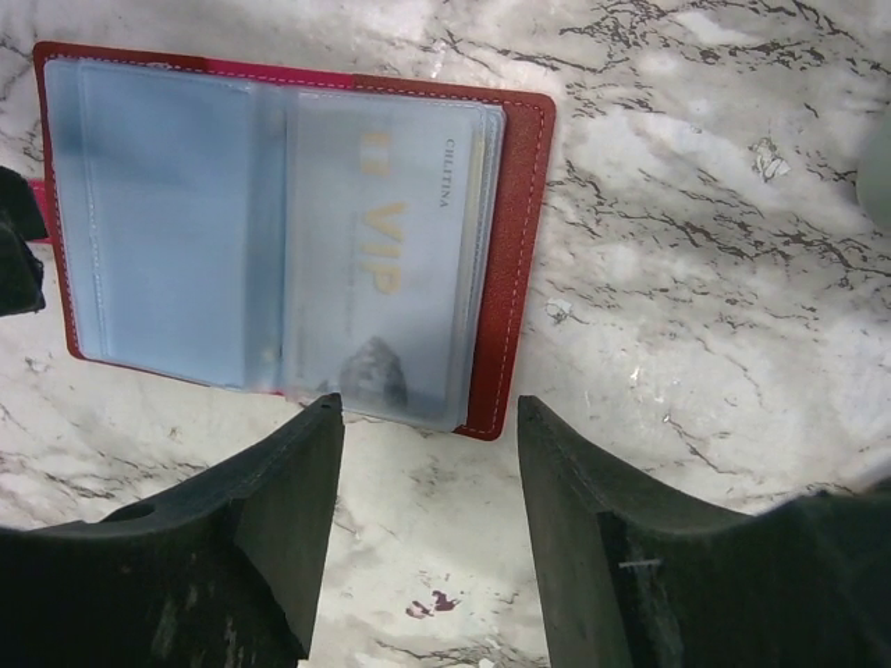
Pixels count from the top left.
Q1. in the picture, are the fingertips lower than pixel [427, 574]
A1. no

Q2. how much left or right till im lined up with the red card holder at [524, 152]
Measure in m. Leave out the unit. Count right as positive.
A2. +0.027

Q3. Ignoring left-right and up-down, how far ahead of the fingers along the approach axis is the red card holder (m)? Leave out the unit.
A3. 0.059

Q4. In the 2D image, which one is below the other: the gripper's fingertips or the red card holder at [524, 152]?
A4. the gripper's fingertips

